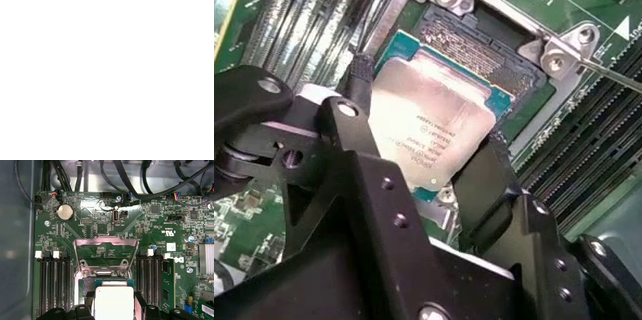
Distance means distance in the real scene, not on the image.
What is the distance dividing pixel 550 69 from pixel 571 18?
0.061ft

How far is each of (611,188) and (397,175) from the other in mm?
132

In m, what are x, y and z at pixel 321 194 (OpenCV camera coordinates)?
(-0.023, 0.008, 0.094)

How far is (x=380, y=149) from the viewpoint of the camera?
147 mm

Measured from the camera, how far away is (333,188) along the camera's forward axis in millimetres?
89

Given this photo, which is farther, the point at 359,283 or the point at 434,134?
the point at 434,134

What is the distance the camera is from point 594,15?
6.03 inches

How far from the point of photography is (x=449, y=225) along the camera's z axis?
7.94 inches

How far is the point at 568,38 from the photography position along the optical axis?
0.16 meters

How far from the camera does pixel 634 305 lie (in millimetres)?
102

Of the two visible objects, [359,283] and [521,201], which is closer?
[359,283]

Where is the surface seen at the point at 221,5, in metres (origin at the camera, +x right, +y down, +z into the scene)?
(-0.076, -0.057, 0.150)

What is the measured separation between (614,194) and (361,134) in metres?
0.13

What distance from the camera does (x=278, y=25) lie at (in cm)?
15.1

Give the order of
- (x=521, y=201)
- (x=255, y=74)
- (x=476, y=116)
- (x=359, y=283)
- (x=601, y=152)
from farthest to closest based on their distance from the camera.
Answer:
(x=601, y=152) → (x=476, y=116) → (x=521, y=201) → (x=255, y=74) → (x=359, y=283)

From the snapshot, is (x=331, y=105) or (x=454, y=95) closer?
(x=331, y=105)

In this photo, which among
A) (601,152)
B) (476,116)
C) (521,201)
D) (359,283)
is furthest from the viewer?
(601,152)

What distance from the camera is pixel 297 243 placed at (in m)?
0.10

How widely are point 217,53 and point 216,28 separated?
1.40 inches

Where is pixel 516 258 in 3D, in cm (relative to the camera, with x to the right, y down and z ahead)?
(2.0, 2.3, 10.3)

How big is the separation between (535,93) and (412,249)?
11.2 centimetres

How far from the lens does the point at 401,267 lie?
6.8 cm

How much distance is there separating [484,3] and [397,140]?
0.185 ft
